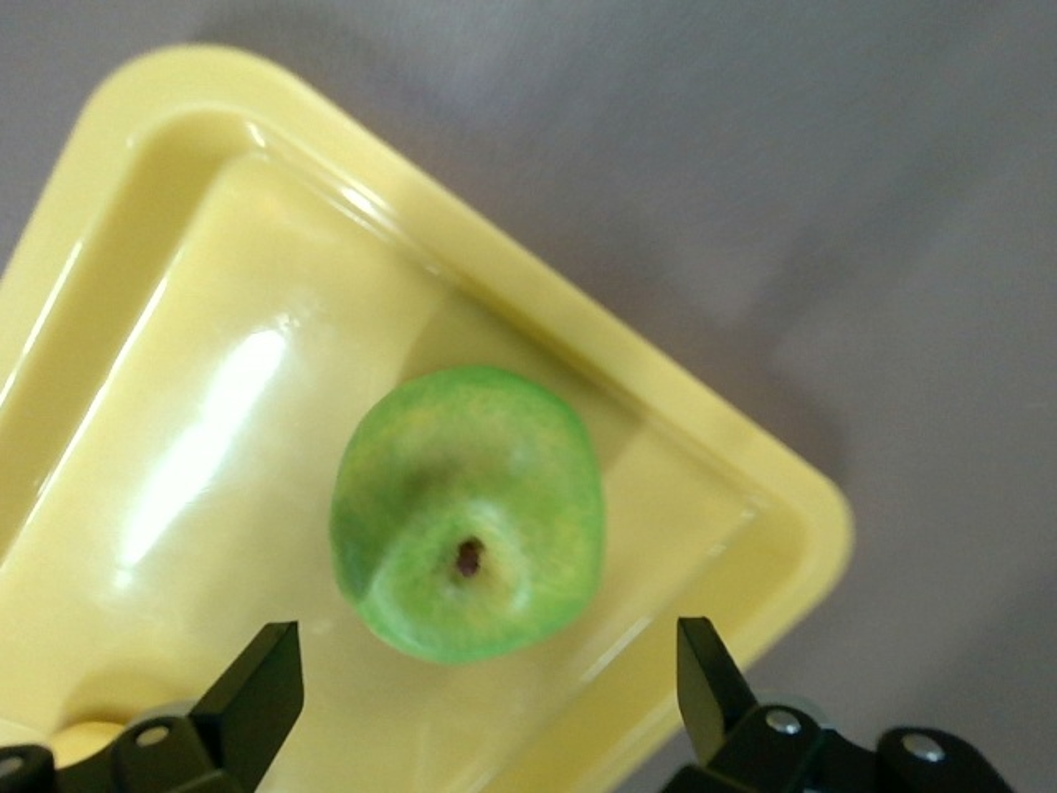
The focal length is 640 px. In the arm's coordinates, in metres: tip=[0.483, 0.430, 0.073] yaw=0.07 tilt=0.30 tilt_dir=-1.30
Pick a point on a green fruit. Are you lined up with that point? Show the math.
Green fruit: pixel (468, 511)
Spot straight below the gripper: (490, 627)
Offset right in the image ~ -0.005 m
Offset up in the image ~ 0.032 m
Image right, in the arm's axes = (cos(yaw), sin(yaw)) = (cos(0.07), sin(0.07)) = (0.998, 0.070)
Image up, in the arm's axes = (-sin(yaw), cos(yaw)) = (-0.070, 0.998)
Move = offset right * image right + offset up * image up = -0.005 * (0.998, 0.070) + 0.032 * (-0.070, 0.998) = (-0.007, 0.032) m
Target = tip + move = (0.483, 0.430) + (-0.007, 0.032) = (0.476, 0.462) m
Distance to move = sqrt((-0.007)**2 + 0.032**2) = 0.033 m
Lined up (within 0.02 m)? 0.033 >= 0.02, so no
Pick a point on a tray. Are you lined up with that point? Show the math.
Tray: pixel (236, 268)
Spot straight below the gripper: (490, 627)
Offset right in the image ~ -0.072 m
Offset up in the image ~ 0.081 m
Image right, in the arm's axes = (cos(yaw), sin(yaw)) = (cos(0.07), sin(0.07)) = (0.998, 0.070)
Image up, in the arm's axes = (-sin(yaw), cos(yaw)) = (-0.070, 0.998)
Move = offset right * image right + offset up * image up = -0.072 * (0.998, 0.070) + 0.081 * (-0.070, 0.998) = (-0.078, 0.076) m
Target = tip + move = (0.483, 0.430) + (-0.078, 0.076) = (0.405, 0.506) m
Distance to move = sqrt((-0.078)**2 + 0.076**2) = 0.109 m
Lined up (within 0.02 m)? 0.109 >= 0.02, so no
